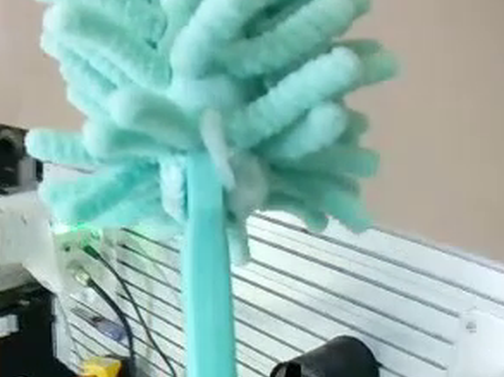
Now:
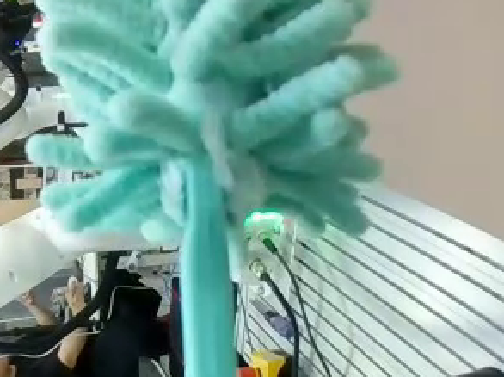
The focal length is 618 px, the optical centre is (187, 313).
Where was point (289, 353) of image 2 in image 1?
[124, 356]
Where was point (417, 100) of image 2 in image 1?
hidden
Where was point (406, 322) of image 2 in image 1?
[247, 307]
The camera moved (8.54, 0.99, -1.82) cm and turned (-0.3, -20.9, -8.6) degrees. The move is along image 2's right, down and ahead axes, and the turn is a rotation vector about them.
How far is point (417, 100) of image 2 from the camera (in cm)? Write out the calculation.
Match in image 1: hidden, so can't triangulate
Depth ≈ 46.9 cm
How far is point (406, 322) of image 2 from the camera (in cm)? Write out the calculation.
Match in image 1: (247, 307)
Lens distortion: too large to triangulate
Depth ≈ 74.7 cm
